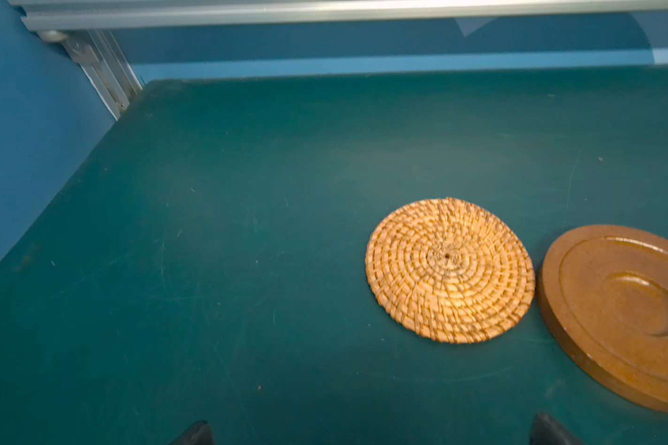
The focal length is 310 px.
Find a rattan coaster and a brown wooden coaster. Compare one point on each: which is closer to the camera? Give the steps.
Rattan coaster: pixel (448, 262), depth ≈ 20.1 cm
Brown wooden coaster: pixel (644, 315), depth ≈ 17.6 cm
Depths: 17.6 < 20.1
Closer to the camera: brown wooden coaster
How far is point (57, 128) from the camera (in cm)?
30.0
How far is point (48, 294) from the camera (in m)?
0.197
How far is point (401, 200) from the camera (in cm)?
24.1
